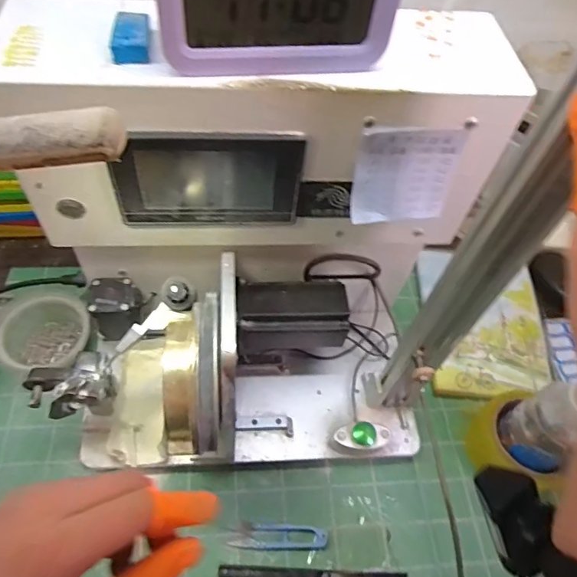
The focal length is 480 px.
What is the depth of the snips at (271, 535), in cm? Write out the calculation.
Opposite edges: (229, 540), (328, 543)
Actual span ≈ 9.6 cm
Apparent span = sqrt((328 - 229)^2 + (543 - 540)^2) = 99 px
Depth = focal length * actual span / apparent span = 480 * 9.6 / 99 = 46.5 cm
